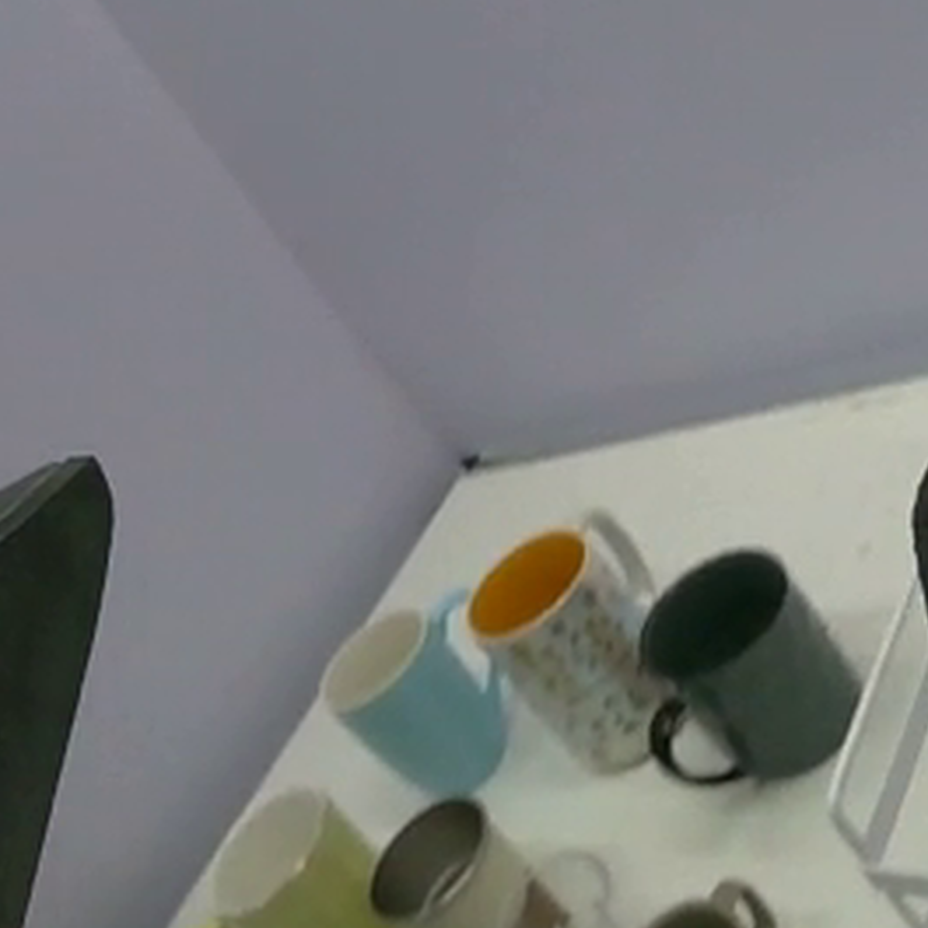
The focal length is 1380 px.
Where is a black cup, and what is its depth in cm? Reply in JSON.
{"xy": [747, 656], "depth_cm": 67.5}
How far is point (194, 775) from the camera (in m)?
1.034
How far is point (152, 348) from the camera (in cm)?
109.7
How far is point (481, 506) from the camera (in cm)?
117.5
